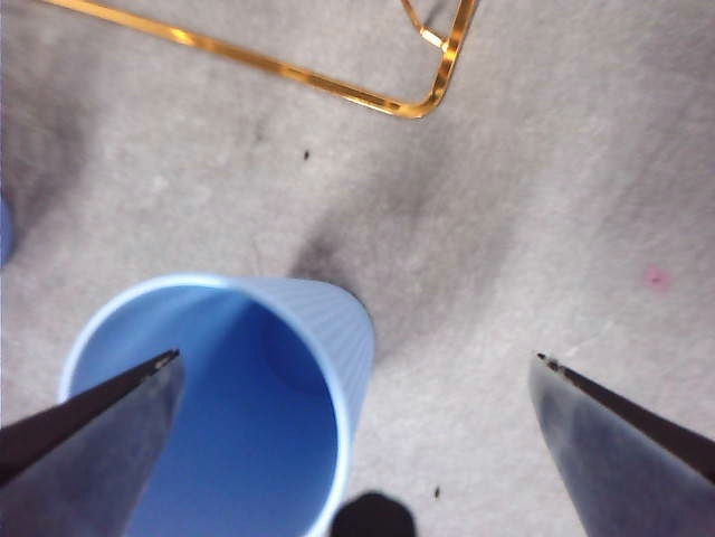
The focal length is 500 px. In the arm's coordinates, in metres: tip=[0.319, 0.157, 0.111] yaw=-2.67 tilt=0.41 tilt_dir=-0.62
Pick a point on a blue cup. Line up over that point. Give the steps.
Blue cup: at (276, 349)
Going straight down, the gripper lands at: (405, 322)
Error right in the picture ≈ -0.060 m
Error up in the picture ≈ -0.015 m
Picture right, in the arm's axes = (cos(yaw), sin(yaw)) = (cos(-2.67), sin(-2.67)) = (-0.891, -0.454)
Picture up, in the arm's axes = (-sin(yaw), cos(yaw)) = (0.454, -0.891)
Move = error right × picture right + error up × picture up = -0.060 × (-0.891, -0.454) + (-0.015) × (0.454, -0.891) = (0.047, 0.041) m
Goal = tip + move = (0.319, 0.157) + (0.047, 0.041) = (0.366, 0.198) m
Length of the move = √(0.047² + 0.041²) = 0.062 m
Lined up before the move (within 0.02 m)? 0.062 ≥ 0.02, so no
